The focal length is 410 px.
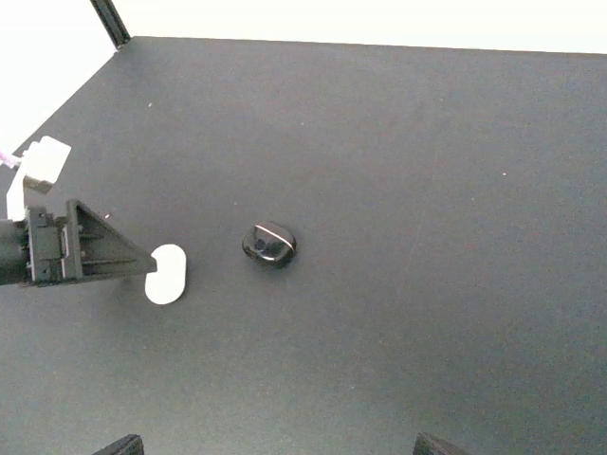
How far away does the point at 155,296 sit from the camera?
1.364 feet

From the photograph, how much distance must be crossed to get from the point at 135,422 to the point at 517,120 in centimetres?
50.4

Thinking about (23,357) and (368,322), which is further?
(23,357)

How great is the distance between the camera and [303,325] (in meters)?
0.38

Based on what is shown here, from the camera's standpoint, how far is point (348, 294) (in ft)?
1.27

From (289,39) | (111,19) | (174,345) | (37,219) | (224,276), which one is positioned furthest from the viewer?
(111,19)

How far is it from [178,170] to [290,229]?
0.19 metres

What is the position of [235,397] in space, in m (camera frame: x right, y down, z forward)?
(-0.058, 0.145, 0.345)

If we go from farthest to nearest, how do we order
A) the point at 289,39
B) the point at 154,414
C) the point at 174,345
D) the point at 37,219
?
the point at 289,39 → the point at 174,345 → the point at 154,414 → the point at 37,219

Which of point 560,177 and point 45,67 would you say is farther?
point 45,67

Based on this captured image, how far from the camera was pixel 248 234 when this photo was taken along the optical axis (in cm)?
42.4

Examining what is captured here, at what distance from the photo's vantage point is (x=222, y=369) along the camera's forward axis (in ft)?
1.19

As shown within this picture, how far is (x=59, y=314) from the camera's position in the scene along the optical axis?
42.5cm

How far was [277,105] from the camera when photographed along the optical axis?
577 millimetres

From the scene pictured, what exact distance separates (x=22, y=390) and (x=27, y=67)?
0.59m

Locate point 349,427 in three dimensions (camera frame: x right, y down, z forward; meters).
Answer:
(0.035, 0.154, 0.319)

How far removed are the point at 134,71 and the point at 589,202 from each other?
699 mm

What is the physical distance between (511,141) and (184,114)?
0.44 m

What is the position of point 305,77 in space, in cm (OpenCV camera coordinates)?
(0.2, -22.1, 60.5)

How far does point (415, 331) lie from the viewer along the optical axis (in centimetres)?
35.6

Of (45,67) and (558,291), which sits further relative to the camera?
(45,67)

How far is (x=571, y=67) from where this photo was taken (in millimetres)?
521

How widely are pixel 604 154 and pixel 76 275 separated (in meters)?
0.51
